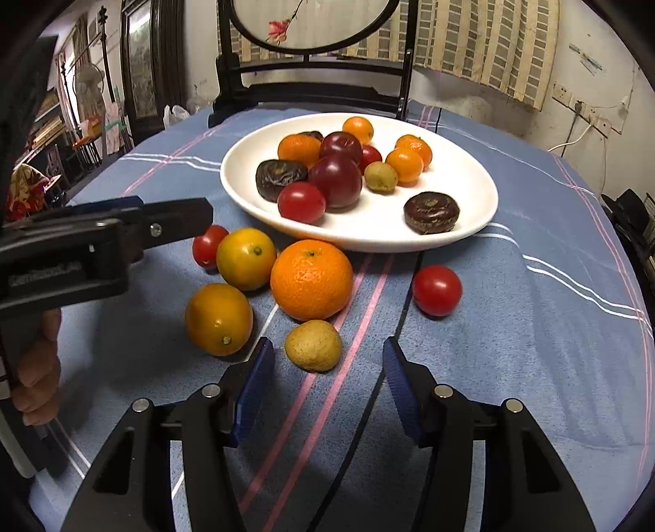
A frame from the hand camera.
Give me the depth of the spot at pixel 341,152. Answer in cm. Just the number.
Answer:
19.0
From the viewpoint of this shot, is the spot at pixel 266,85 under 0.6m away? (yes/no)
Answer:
yes
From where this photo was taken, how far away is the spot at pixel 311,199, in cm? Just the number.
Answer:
15.9
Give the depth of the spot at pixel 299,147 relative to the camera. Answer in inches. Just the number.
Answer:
8.1
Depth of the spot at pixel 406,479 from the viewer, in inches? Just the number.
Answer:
3.5
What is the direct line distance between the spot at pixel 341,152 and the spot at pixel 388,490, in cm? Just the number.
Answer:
23.0
